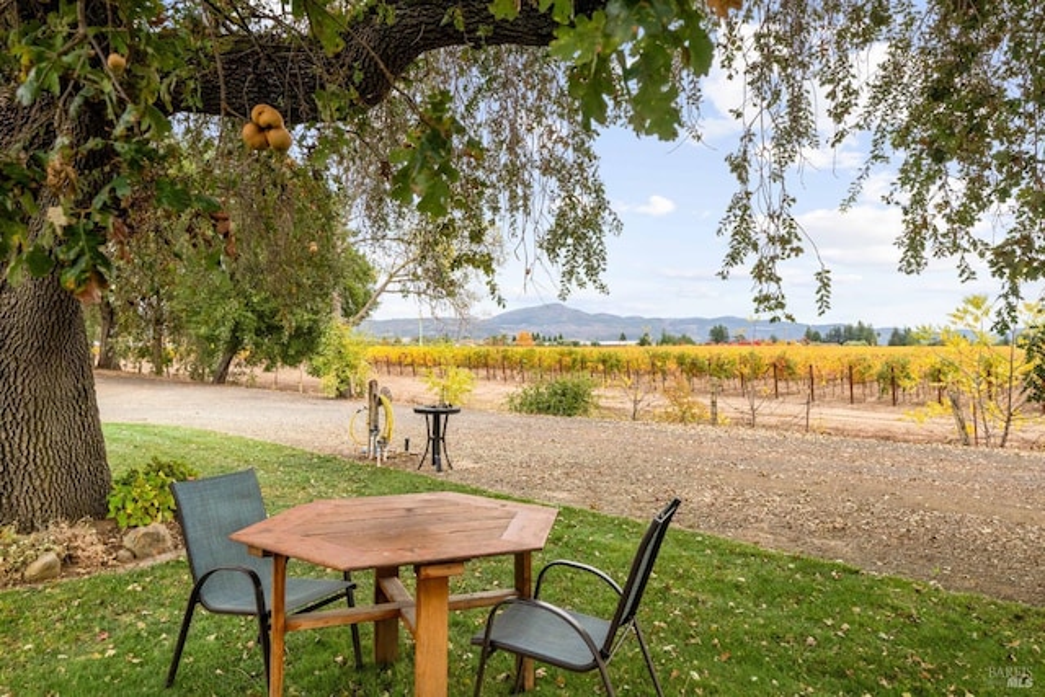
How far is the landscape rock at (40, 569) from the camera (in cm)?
435.5
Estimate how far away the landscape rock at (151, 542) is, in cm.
489.8
